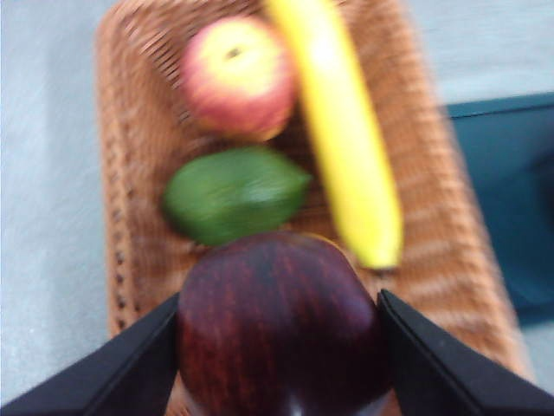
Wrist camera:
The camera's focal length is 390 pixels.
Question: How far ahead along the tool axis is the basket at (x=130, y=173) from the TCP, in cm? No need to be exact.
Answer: around 11 cm

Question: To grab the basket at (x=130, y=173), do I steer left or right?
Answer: left

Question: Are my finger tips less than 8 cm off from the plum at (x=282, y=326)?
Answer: yep

